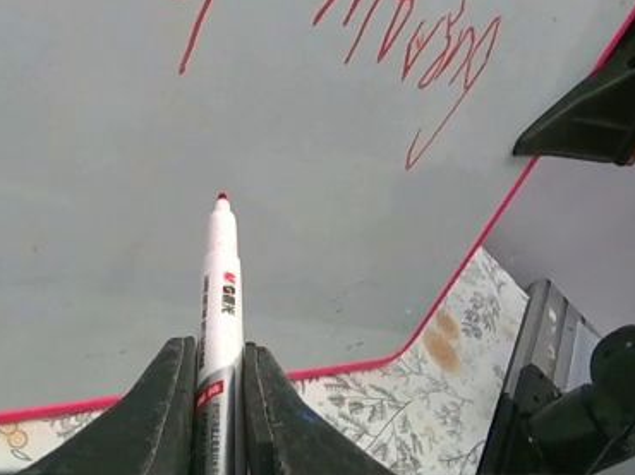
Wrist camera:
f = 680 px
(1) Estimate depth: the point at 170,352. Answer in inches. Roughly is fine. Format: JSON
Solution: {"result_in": 5}
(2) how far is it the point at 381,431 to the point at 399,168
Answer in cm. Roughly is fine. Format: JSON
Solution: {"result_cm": 19}
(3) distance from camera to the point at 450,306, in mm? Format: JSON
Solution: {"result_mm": 632}
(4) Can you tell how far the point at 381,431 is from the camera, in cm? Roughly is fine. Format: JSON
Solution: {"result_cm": 45}
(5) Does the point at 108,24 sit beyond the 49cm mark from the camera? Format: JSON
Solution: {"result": false}
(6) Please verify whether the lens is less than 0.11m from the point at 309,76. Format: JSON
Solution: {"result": false}
